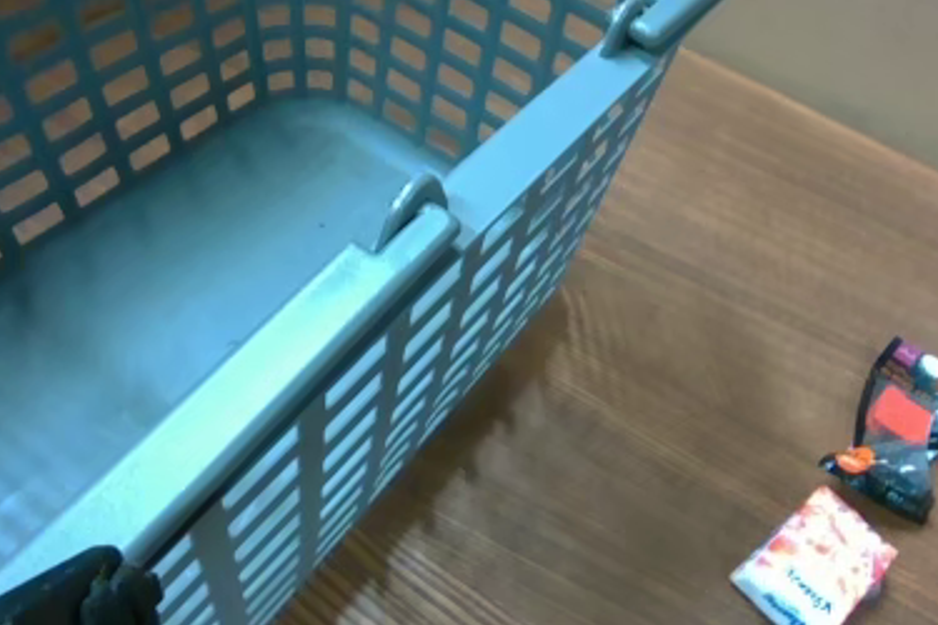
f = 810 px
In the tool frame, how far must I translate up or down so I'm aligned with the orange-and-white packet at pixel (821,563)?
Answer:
Down: 227 millimetres
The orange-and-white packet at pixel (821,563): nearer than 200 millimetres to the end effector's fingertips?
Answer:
No
